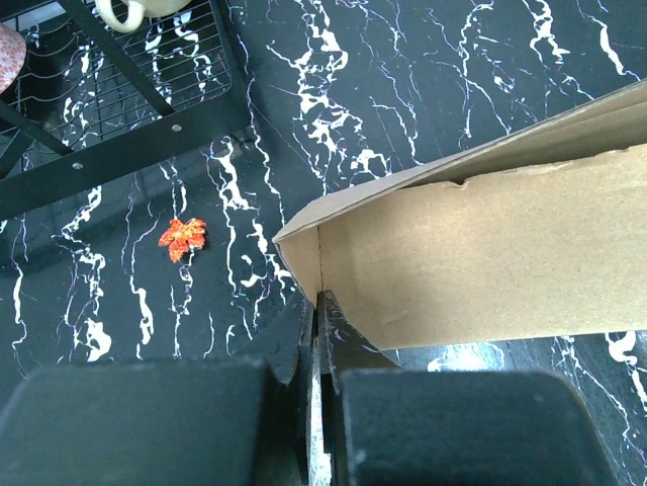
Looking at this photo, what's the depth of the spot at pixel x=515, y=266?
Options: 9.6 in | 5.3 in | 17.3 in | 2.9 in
5.3 in
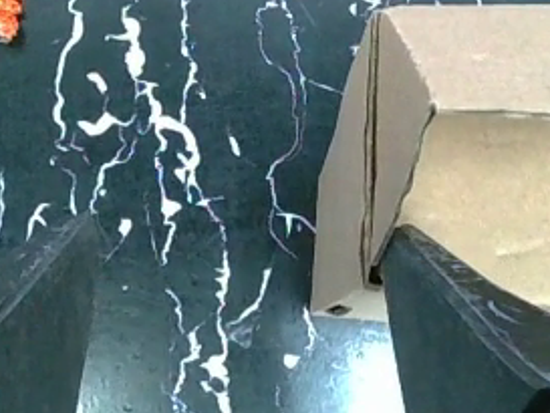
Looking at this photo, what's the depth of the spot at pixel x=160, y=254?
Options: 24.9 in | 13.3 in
13.3 in
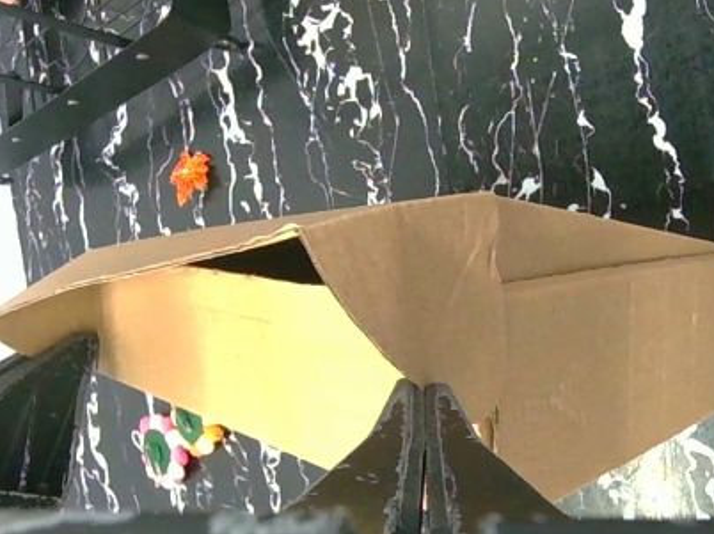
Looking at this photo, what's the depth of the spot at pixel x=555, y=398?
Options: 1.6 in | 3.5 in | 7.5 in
7.5 in
